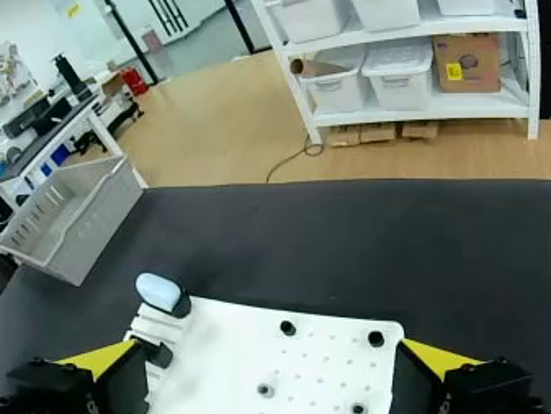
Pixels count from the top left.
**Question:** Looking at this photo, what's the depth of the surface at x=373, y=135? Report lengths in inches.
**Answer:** Somewhere near 65.7in.

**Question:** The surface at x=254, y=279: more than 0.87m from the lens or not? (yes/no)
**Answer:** No.

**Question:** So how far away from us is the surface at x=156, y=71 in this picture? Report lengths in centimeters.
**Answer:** Roughly 411.8cm from the viewpoint.

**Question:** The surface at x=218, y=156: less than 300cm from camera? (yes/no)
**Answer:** Yes.

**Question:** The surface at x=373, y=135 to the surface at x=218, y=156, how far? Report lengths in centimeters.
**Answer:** Approximately 101.2cm.

